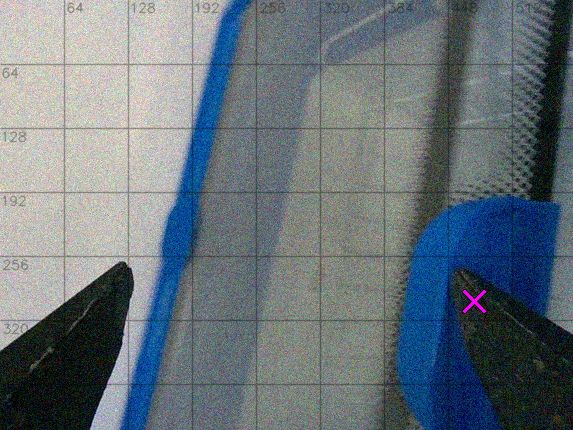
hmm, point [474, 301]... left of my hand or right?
Right

